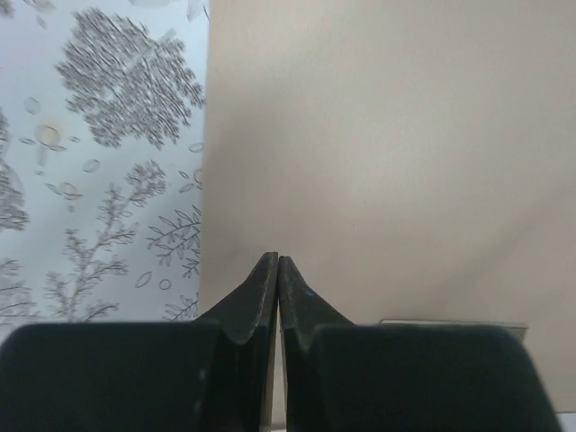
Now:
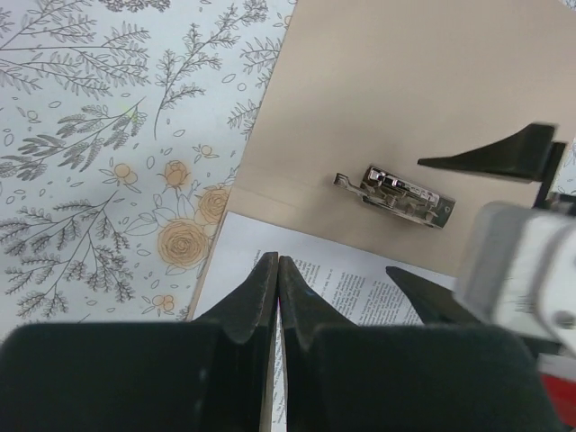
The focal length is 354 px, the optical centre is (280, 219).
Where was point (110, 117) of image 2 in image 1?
hidden
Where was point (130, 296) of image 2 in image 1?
out of view
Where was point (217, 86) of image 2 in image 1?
[132, 294]
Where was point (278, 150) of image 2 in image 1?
hidden
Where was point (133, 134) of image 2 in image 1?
hidden
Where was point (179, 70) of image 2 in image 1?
[75, 292]
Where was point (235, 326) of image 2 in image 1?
on the gripper
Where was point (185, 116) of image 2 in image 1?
hidden
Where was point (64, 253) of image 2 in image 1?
out of view
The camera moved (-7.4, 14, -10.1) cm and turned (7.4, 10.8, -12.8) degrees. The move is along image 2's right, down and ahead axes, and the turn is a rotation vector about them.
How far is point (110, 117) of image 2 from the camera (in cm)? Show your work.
Same point in image 1: hidden, so can't triangulate
Depth: about 25.2 cm
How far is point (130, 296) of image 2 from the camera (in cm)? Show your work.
Same point in image 1: out of view, so can't triangulate
Depth: about 28.1 cm
